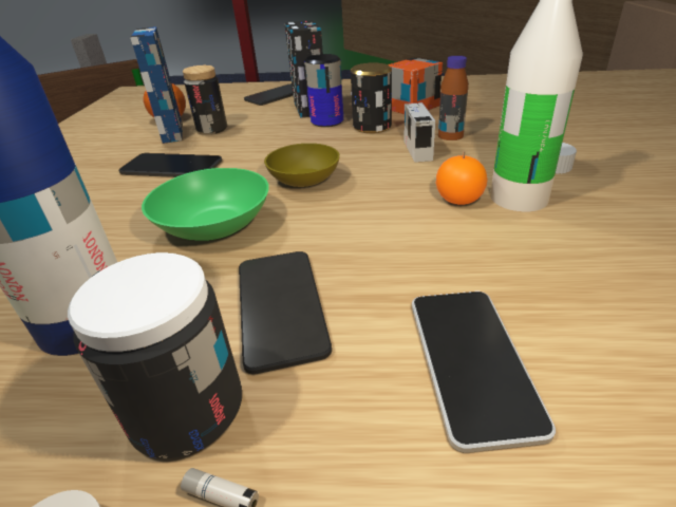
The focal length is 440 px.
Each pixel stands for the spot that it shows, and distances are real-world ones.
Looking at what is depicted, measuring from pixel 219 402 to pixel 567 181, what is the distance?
0.554 meters

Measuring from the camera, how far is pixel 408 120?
2.363ft

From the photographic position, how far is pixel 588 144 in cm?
72.2

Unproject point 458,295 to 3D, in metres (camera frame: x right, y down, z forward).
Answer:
(0.119, 0.041, 0.431)

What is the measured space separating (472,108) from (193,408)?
32.01 inches

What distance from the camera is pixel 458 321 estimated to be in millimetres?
403

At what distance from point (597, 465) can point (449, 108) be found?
0.586m

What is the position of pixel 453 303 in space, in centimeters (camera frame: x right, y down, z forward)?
(11.1, 4.8, 42.2)

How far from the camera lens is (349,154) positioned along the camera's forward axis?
743 millimetres

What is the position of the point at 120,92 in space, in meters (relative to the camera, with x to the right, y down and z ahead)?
(-0.547, -0.409, 1.142)

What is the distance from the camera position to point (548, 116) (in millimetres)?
489

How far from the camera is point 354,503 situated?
11.48 inches

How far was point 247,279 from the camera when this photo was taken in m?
0.474

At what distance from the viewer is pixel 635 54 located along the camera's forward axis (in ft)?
4.983

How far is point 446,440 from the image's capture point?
320mm

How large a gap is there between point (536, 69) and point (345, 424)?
40.8 centimetres

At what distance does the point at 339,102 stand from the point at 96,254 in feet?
1.868

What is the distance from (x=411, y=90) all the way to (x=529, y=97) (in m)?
0.399
